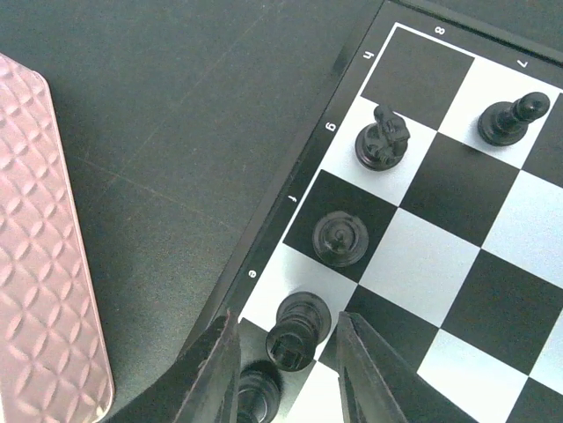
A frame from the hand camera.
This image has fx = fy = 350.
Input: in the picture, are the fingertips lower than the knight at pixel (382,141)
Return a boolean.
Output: true
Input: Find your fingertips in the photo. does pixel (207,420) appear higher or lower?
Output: lower
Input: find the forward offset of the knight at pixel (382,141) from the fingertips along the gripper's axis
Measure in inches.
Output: ~1.5 inches
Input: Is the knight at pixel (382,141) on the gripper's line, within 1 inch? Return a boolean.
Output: false
